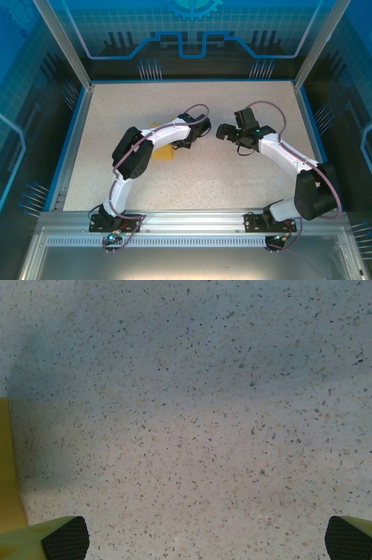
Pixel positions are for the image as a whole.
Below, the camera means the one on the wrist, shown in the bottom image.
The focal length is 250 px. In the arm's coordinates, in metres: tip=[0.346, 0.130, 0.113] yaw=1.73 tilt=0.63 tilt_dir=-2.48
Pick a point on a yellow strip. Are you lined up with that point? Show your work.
Yellow strip: at (5, 466)
Spot straight below the gripper: (251, 491)
Gap right in the image ≈ -0.271 m
Gap up in the image ≈ 0.020 m
Image right, in the arm's axes = (cos(yaw), sin(yaw)) = (cos(1.73), sin(1.73)) = (-0.159, 0.987)
Image up, in the arm's axes = (-sin(yaw), cos(yaw)) = (-0.987, -0.159)
Move = gap right * image right + gap up * image up = -0.271 * (-0.159, 0.987) + 0.020 * (-0.987, -0.159) = (0.023, -0.271) m
New position = tip + move = (0.346, 0.130) + (0.023, -0.271) = (0.369, -0.141) m
Length of the move = sqrt(0.023^2 + (-0.271)^2) = 0.272 m
Lined up (within 0.02 m)? 0.272 >= 0.02, so no
